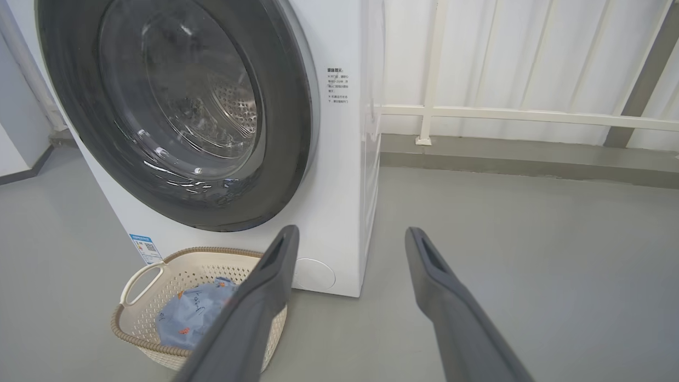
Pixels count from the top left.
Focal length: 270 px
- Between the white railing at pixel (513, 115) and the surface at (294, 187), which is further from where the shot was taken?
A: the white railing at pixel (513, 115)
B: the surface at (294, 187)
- A
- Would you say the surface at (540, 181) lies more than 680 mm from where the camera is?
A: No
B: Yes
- B
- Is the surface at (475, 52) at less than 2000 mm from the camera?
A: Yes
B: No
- A
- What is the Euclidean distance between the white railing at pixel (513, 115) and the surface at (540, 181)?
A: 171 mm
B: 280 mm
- B
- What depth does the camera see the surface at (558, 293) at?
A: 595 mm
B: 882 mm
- A
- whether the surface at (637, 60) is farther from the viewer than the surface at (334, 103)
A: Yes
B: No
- A
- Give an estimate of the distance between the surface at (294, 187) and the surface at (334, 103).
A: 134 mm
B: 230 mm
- A
